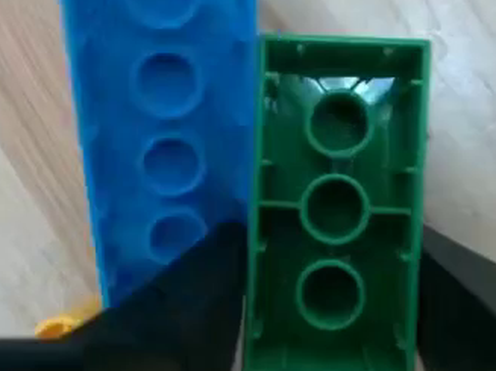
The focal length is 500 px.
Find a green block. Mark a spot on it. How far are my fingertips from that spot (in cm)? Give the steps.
Where the fingertips would meet: pixel (325, 241), depth ~ 10.9 cm
Green block: pixel (343, 96), depth ~ 8.4 cm
Ahead = object depth - fingertip depth = 8.4 - 10.9 = -2.5 cm
Right of the fingertips ~ 0.1 cm
Down from the fingertips ~ -2.9 cm
Straight-line distance = sqrt(ahead**2 + right**2 + down**2) = sqrt((-2.5)**2 + 0.1**2 + (-2.9)**2) = 3.8 cm
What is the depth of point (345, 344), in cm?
9.1
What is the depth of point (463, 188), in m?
0.102
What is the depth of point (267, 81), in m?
0.087
